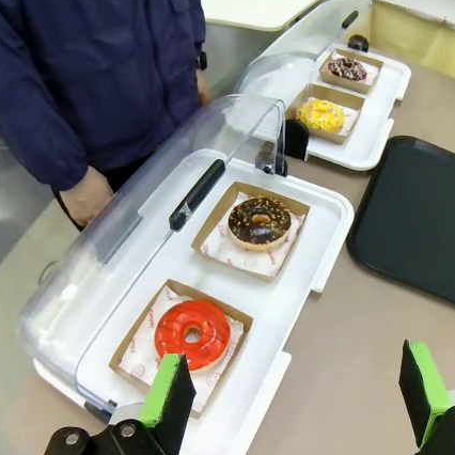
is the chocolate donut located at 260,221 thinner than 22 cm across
Yes

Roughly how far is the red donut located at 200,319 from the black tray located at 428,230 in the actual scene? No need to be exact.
40 cm

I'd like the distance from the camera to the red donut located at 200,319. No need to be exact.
47 cm

